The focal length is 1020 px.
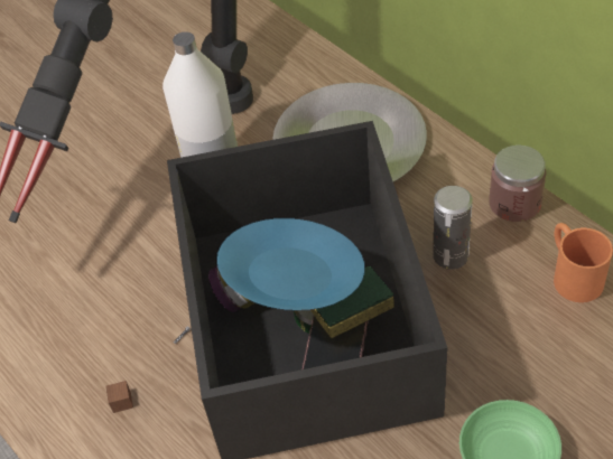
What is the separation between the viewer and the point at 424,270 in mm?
1509

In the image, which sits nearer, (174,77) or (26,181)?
(26,181)

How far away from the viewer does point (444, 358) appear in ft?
4.06

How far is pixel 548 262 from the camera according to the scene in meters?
1.50

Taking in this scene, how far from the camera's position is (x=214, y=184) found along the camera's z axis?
1.50 metres

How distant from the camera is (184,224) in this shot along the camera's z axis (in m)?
1.38

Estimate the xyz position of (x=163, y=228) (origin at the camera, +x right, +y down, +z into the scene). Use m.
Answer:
(-0.224, -0.001, 1.603)

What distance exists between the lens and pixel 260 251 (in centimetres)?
138.2

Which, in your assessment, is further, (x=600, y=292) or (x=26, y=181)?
(x=600, y=292)

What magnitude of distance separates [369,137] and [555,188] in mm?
665

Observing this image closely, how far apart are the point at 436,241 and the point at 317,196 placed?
8.02 inches

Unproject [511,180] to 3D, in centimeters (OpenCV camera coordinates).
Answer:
(29.8, -7.1, 148.4)

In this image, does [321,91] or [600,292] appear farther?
[321,91]

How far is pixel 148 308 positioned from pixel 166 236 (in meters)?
0.14

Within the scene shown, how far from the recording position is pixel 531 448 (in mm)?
1307

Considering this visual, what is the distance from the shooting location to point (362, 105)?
5.678ft

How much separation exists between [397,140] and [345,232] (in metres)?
0.21

